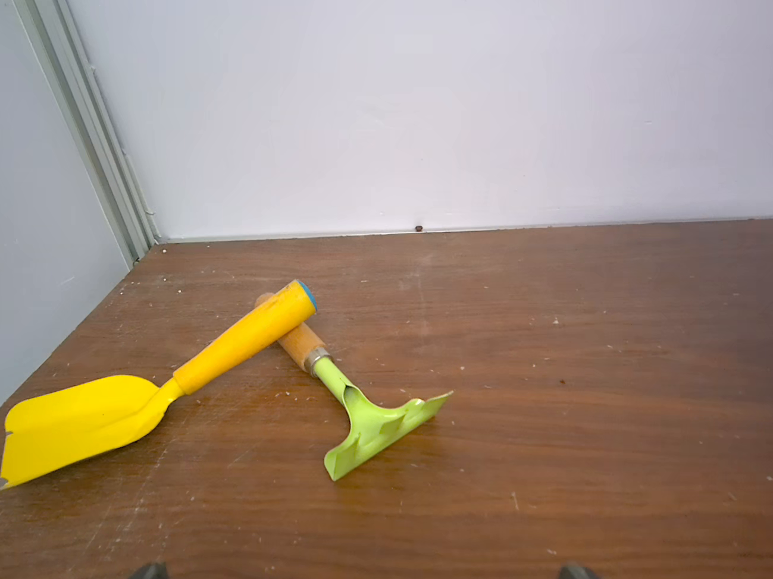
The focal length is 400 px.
fingertips—the yellow scoop located at 81,421 distance?
0.251 m
left shift needed to align gripper with the green rake located at 378,427? (Y/N)
N
How far forward must the end effector still travel before its fingertips draw even with the green rake located at 378,427?
0.127 m
